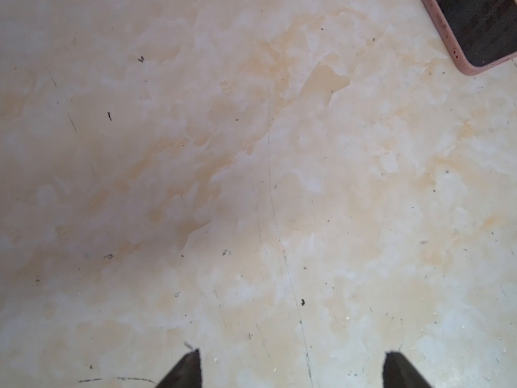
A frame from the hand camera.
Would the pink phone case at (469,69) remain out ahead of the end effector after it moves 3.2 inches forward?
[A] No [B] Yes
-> B
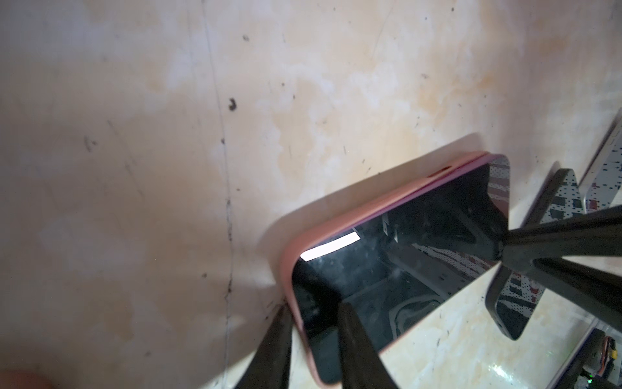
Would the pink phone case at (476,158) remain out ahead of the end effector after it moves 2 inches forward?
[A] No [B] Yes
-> B
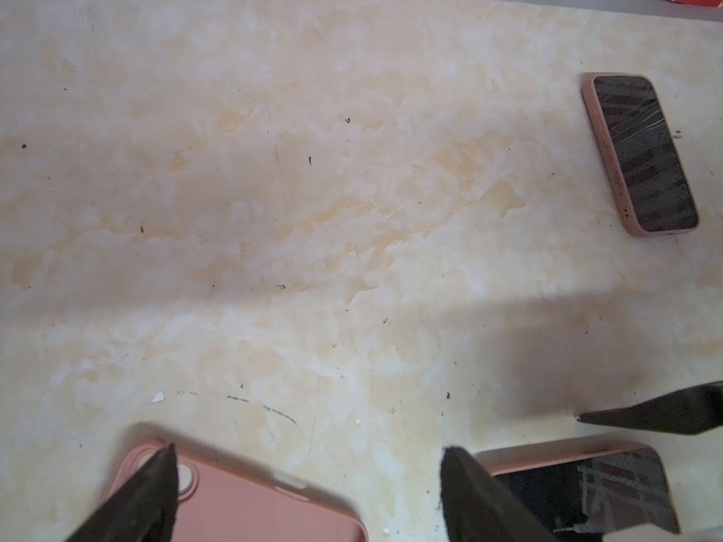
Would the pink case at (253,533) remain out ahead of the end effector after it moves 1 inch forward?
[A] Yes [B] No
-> A
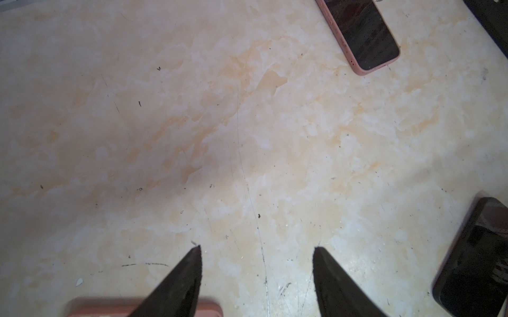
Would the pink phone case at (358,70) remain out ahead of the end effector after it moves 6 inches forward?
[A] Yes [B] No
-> A
